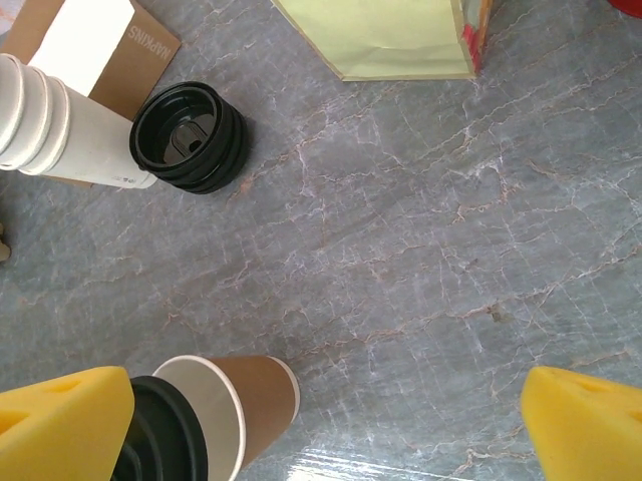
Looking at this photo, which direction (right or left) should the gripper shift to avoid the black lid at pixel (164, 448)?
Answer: right
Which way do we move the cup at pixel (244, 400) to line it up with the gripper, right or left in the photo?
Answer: right
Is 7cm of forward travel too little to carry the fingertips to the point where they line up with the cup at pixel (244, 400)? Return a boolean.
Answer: true
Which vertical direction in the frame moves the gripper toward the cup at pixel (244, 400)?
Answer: down
